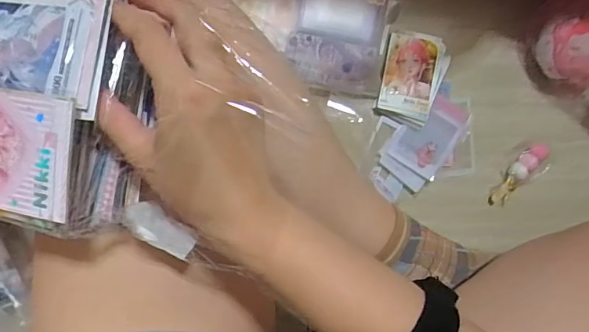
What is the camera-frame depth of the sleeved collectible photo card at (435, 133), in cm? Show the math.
Opposite edges: (455, 102), (406, 166)
Actual span across the view: about 8.6 cm
Span in pixels = sqrt((455 - 406)^2 + (166 - 102)^2) = 81 px
Focal length: about 450 px
Depth = focal length * actual span / span in pixels = 450 * 8.6 / 81 = 47.8 cm
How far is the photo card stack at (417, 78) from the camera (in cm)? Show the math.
Opposite edges: (428, 34), (409, 121)
Actual span across the view: about 9.4 cm
Span in pixels = sqrt((428 - 409)^2 + (121 - 34)^2) = 89 px
Depth = focal length * actual span / span in pixels = 450 * 9.4 / 89 = 47.5 cm
